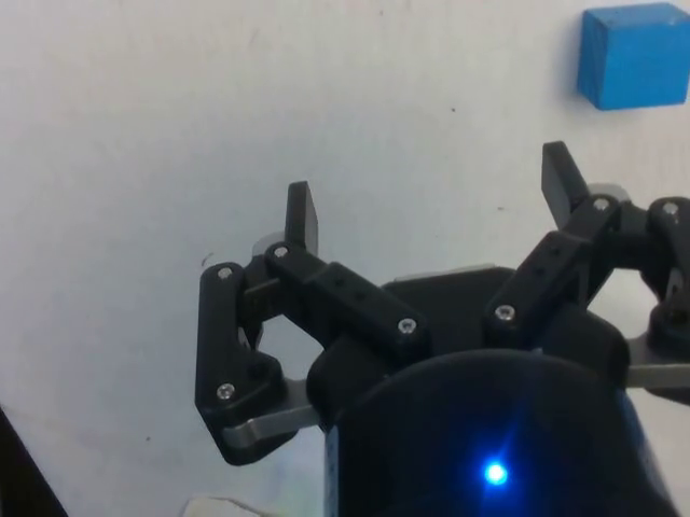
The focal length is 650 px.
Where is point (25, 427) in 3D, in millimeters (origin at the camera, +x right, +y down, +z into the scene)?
(-299, 146, 614)

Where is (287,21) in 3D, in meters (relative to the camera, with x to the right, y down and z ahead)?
(-0.037, -0.155, 0.411)

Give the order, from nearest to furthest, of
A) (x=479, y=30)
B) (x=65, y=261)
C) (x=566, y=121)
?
1. (x=479, y=30)
2. (x=566, y=121)
3. (x=65, y=261)

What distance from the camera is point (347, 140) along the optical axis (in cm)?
45.3

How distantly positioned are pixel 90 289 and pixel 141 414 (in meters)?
0.14

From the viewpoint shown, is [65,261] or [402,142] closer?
[402,142]

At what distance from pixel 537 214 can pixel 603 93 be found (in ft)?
0.39

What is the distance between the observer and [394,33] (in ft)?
1.36

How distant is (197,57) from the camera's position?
42.5cm

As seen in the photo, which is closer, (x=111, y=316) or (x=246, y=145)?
(x=246, y=145)

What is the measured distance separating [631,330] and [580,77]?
0.22 meters

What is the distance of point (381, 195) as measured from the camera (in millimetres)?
475

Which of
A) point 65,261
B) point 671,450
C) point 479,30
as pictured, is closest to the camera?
point 479,30

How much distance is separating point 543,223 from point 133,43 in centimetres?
30.9

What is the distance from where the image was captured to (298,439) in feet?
2.02

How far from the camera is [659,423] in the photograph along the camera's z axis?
1.946 ft

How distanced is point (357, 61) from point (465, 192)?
0.397 feet

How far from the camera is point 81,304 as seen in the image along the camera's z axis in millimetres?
534

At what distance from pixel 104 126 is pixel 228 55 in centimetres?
10.2

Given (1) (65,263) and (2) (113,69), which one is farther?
(1) (65,263)

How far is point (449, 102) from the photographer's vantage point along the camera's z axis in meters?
0.44

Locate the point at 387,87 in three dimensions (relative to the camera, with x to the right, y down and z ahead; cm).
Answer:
(2.7, -12.0, 43.3)

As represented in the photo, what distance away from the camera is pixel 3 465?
62.6 cm
